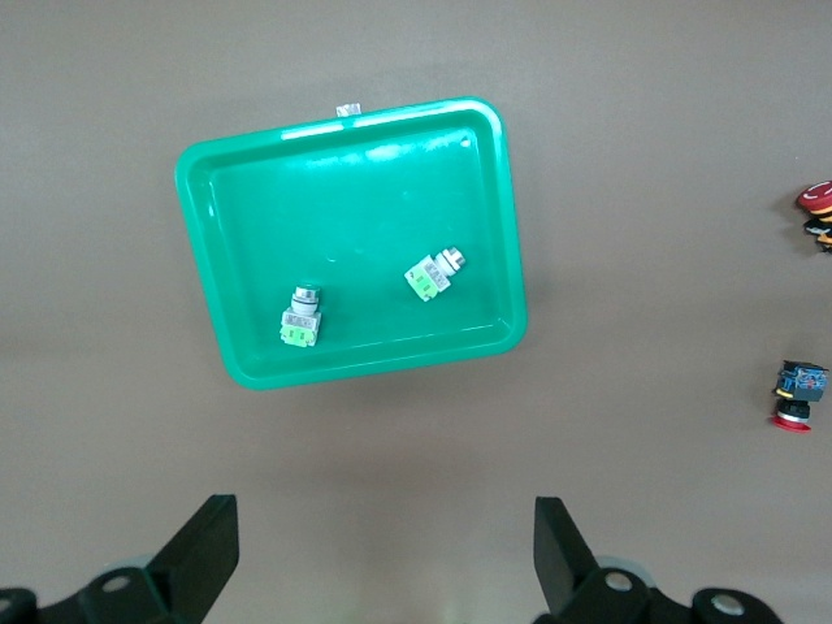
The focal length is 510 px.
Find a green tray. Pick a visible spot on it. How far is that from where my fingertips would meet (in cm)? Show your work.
Where the fingertips would meet: at (388, 508), depth ≈ 16.4 cm
Green tray: at (333, 204), depth ≈ 53.4 cm
Ahead = object depth - fingertip depth = 53.4 - 16.4 = 37.0 cm
Right of the fingertips ≈ -8.1 cm
Down from the fingertips ≈ -18.2 cm
Straight-line distance = sqrt(ahead^2 + right^2 + down^2) = sqrt(37.0^2 + (-8.1)^2 + (-18.2)^2) = 42.0 cm
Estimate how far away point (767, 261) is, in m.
0.553
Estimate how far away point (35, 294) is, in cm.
55.5
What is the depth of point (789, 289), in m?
0.561
